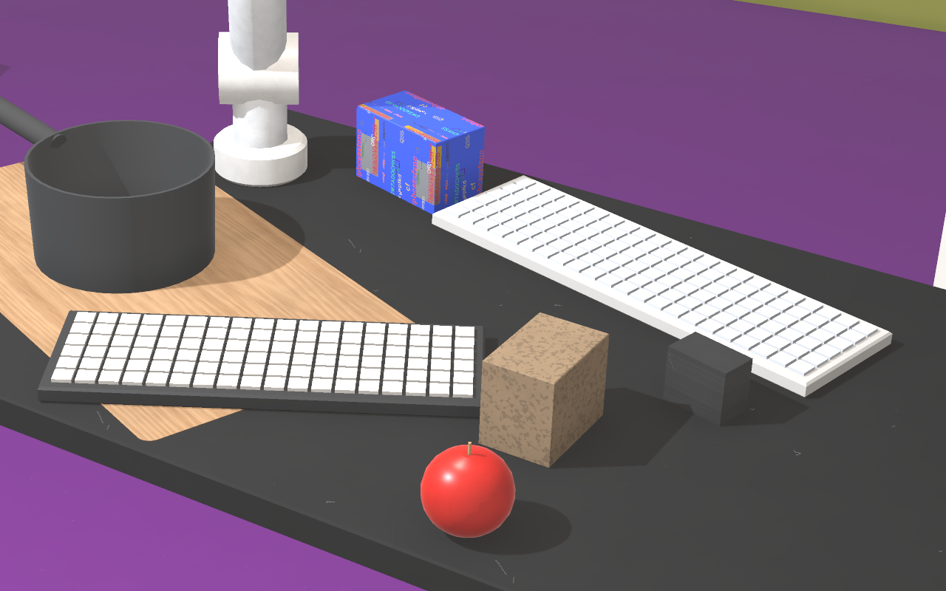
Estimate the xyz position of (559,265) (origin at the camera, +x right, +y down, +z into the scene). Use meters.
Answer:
(0.079, -0.027, 1.758)

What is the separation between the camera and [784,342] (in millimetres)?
1642

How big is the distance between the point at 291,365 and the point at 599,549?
0.33 m

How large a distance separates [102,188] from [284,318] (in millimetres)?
270

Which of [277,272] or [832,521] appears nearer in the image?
[832,521]

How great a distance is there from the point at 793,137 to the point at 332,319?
256.8cm

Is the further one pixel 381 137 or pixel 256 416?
pixel 381 137

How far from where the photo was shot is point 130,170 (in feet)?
6.00

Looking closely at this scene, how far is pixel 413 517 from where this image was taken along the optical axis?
142.6cm

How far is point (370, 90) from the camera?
423.7 cm

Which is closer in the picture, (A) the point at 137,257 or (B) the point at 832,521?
(B) the point at 832,521

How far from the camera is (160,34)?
14.724 feet

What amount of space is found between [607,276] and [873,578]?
0.45 metres

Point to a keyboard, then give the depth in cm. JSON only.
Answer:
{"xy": [665, 282], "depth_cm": 173.0}

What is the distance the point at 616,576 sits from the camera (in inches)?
53.98

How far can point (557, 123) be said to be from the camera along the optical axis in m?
4.12

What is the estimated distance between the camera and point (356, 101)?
418.0 cm

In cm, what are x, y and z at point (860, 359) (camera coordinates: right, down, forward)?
(33.1, 5.5, 164.5)
